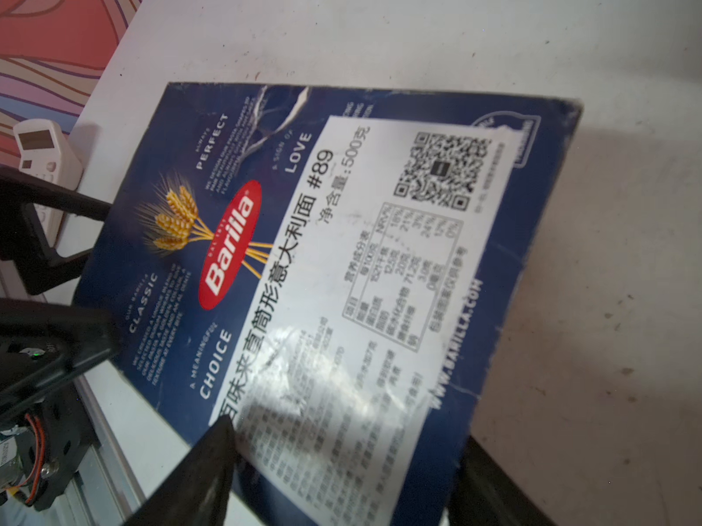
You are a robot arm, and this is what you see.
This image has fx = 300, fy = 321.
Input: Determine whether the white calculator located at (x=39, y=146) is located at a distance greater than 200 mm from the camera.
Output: Yes
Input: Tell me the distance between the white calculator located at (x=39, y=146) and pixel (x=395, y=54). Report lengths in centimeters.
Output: ~42.1 cm
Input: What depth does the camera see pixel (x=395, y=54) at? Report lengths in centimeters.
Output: ~20.0 cm
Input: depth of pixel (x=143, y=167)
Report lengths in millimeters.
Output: ~161 mm
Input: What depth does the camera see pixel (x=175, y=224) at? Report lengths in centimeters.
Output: ~13.9 cm
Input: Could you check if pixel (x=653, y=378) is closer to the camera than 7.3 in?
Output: Yes
